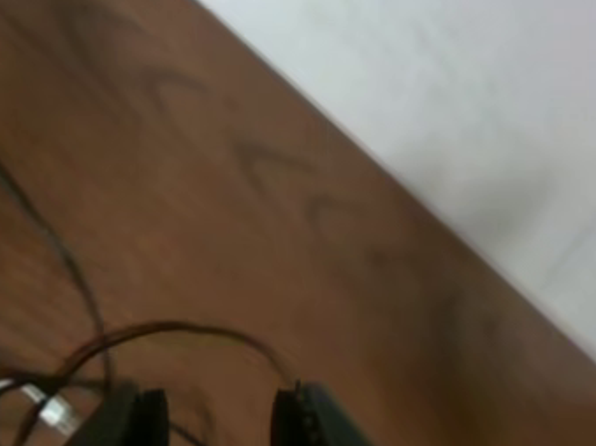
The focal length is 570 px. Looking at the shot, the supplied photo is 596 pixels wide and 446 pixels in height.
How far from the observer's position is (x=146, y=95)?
46.1 cm

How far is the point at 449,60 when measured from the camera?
510 mm

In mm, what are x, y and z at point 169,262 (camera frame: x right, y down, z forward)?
(-105, 32, 454)

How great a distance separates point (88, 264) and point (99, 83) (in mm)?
144

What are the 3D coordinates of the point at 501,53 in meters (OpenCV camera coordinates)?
(0.164, -0.140, 0.491)

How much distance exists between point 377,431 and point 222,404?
19.9 centimetres

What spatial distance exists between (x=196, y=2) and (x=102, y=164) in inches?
7.46

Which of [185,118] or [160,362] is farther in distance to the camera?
[185,118]

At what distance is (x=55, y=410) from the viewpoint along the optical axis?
37.2 cm

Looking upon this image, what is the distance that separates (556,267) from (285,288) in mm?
398

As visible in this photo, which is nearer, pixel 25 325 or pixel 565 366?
pixel 25 325

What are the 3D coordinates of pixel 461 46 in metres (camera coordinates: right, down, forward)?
(0.133, -0.147, 0.493)

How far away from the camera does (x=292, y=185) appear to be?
0.565 metres

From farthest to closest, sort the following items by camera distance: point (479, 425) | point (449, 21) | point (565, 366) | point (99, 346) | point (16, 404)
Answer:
point (565, 366), point (479, 425), point (449, 21), point (99, 346), point (16, 404)

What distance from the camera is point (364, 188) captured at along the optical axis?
0.641 m

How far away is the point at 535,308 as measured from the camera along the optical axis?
0.865 metres

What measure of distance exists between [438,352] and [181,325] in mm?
351

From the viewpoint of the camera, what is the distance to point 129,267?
428mm

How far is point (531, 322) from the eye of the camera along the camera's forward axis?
85.1 centimetres

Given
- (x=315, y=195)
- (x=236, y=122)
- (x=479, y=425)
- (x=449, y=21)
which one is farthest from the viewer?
(x=479, y=425)

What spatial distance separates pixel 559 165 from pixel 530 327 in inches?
12.95

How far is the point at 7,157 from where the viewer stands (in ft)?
1.227

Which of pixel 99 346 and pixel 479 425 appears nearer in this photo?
pixel 99 346
